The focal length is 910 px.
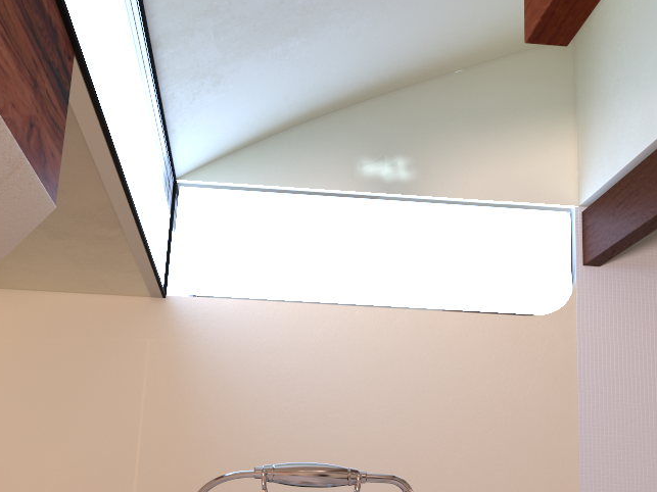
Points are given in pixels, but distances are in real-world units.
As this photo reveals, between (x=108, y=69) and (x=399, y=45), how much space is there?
1.93m

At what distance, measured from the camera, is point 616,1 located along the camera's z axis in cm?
452

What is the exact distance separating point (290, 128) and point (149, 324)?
1.24 meters

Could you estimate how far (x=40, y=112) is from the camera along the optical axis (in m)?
1.75

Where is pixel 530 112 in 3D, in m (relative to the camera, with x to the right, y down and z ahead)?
(1.06, -0.69, 4.87)

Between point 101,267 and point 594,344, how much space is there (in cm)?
239

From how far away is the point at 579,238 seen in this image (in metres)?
4.64

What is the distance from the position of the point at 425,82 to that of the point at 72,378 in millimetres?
2360

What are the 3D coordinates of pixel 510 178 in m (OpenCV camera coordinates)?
(0.93, -0.34, 4.72)

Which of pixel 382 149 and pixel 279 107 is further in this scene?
pixel 382 149

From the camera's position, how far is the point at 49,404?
13.5ft

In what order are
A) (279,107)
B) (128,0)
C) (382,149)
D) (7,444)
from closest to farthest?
1. (128,0)
2. (7,444)
3. (279,107)
4. (382,149)

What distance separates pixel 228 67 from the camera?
148 inches

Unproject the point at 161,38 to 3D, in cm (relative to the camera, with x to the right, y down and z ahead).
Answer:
(-59, -73, 328)

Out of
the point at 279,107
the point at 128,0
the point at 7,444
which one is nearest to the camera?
the point at 128,0

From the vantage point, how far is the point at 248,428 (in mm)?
4175

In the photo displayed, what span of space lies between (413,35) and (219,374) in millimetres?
1814

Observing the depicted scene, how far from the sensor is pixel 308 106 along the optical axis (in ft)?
14.9

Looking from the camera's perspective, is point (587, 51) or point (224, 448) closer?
point (224, 448)

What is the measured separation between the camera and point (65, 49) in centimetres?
195

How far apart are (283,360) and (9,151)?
2823 millimetres

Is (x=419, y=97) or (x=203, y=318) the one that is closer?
(x=203, y=318)

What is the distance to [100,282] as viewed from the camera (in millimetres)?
4068
